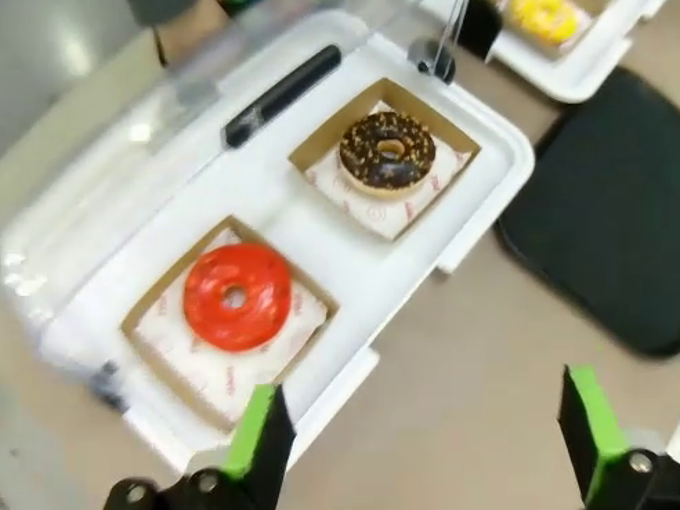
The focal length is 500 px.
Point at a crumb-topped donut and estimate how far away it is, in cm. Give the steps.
Pixel: (389, 149)
Edges: (339, 153), (434, 153)
Span in pixels = 434 - 339 = 95 px
True span ~ 9.1 cm
Distance = focal length * true span / span in pixels = 500 * 9.1 / 95 = 47.9 cm
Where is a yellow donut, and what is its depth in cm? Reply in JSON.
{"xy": [542, 11], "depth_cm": 58.9}
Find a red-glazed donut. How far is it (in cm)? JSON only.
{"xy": [238, 285], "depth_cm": 39.8}
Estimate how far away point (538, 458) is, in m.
0.410
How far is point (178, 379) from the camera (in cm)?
37.7
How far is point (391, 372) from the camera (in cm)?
42.4
